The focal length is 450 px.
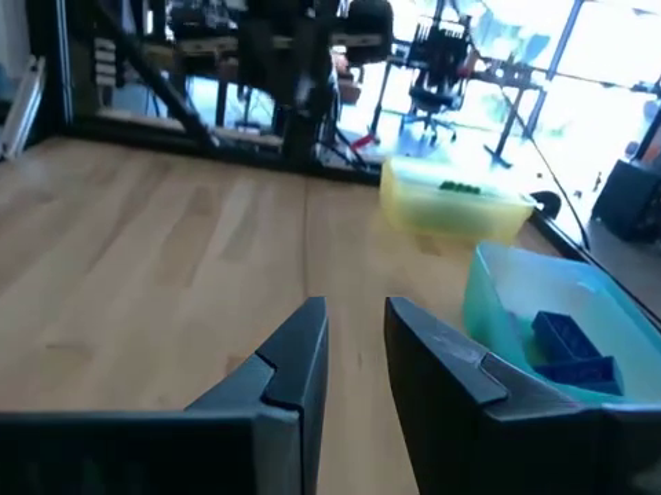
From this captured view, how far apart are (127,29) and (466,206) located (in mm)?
518

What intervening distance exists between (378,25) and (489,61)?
4.407m

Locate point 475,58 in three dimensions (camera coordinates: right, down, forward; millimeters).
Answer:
(1340, -1747, 4134)

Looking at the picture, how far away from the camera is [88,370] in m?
0.288

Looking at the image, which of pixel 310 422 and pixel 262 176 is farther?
pixel 262 176

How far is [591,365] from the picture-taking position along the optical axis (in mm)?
316

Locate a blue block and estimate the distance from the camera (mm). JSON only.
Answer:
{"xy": [569, 344], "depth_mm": 377}

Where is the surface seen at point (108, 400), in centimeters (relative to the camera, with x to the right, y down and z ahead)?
(-13.6, 9.4, 27.1)

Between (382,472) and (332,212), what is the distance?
37.3 centimetres

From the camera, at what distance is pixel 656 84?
12.079 feet

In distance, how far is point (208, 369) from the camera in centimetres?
31.1

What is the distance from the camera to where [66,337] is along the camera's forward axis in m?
0.309

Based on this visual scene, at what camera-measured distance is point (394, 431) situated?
29.4 cm

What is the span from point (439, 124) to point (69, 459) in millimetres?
4574

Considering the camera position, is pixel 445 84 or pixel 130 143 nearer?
pixel 130 143

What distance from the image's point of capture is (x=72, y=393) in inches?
10.63

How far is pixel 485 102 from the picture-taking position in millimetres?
4342

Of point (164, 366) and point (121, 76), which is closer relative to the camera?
point (164, 366)
